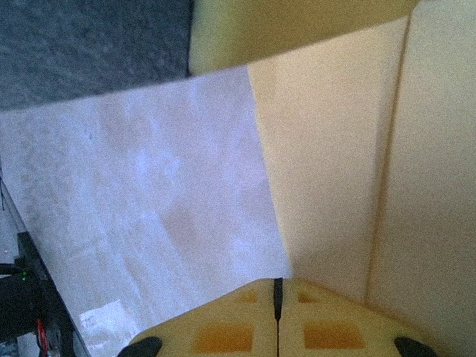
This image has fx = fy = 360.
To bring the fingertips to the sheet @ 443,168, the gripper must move 28 millimeters to the right, 44 millimeters up and 12 millimeters back.
